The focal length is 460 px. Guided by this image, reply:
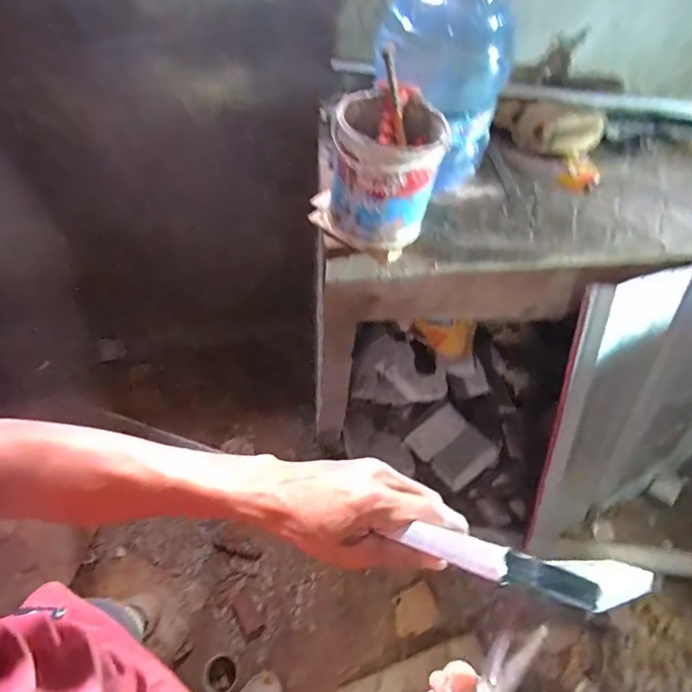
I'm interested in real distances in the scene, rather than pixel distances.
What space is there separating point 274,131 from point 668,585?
5.326 ft

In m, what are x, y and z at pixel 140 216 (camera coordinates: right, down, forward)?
(-0.540, -0.341, 1.198)

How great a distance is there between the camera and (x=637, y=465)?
4.224 ft

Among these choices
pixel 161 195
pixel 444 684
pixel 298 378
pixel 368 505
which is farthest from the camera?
pixel 298 378

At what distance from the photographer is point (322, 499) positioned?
1.085 ft

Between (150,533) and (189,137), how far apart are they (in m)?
1.109

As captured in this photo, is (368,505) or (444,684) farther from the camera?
(368,505)

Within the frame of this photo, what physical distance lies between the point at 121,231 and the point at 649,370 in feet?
4.588

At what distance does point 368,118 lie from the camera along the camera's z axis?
762 mm

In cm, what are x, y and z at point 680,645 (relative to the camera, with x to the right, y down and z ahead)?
(90.7, 81.1, 123.8)

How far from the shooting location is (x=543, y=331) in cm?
169.2

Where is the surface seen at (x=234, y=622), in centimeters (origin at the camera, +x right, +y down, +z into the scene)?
(-29.7, 73.9, 121.9)

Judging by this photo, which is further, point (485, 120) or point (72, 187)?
point (72, 187)

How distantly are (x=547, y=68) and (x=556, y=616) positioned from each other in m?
1.423

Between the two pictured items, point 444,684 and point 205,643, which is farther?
point 205,643

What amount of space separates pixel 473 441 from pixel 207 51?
129.3 cm

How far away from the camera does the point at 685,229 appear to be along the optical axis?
0.905m

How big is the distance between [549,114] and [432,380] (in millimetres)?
811

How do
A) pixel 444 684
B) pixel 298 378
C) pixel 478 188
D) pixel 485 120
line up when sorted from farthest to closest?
pixel 298 378 > pixel 478 188 > pixel 485 120 > pixel 444 684

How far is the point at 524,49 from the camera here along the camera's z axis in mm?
1023

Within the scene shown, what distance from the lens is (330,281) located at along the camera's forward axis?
2.843 feet

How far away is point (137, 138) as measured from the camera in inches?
41.81

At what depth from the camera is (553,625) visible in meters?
1.280
